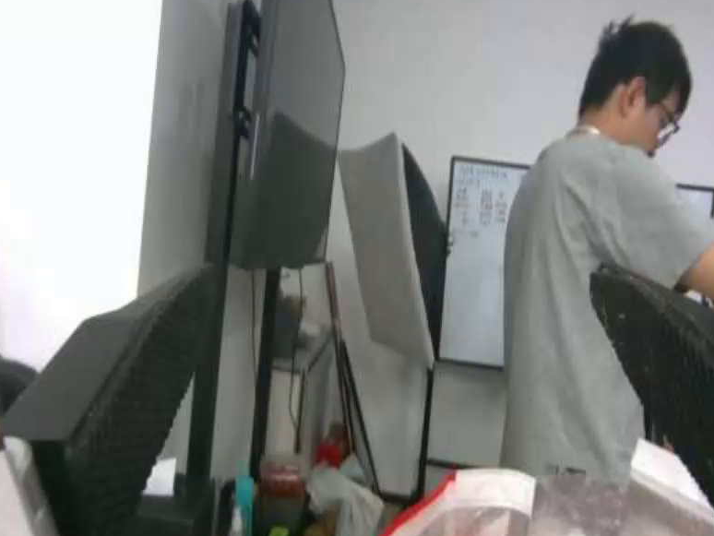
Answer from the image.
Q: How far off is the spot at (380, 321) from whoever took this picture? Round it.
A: 2.1 metres
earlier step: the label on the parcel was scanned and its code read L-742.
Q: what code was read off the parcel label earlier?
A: L-742
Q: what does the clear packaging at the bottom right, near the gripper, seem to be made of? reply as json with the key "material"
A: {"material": "plastic"}
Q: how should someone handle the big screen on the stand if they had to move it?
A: carefully, upright, without pressing the screen
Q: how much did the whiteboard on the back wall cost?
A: i can't tell its price from a photo.
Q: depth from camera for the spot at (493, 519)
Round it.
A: 0.4 metres
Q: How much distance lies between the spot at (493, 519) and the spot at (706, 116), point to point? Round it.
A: 3.2 metres
